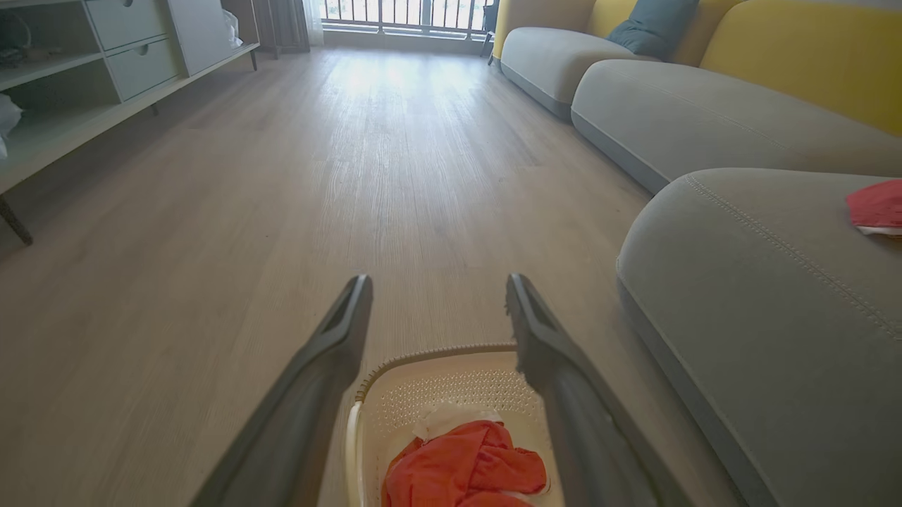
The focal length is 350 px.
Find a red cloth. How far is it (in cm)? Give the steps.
Location: (455, 470)
Edges: (390, 463), (542, 463)
Span in pixels = 542 - 390 = 152 px
Actual span ≈ 21.0 cm
Distance from the camera = focal length × actual span / span in pixels = 350 × 21.0 / 152 = 48.4 cm
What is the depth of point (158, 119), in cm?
147.4
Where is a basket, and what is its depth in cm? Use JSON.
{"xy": [468, 375], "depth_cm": 49.9}
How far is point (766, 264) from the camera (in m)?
0.418
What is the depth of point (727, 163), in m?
0.893
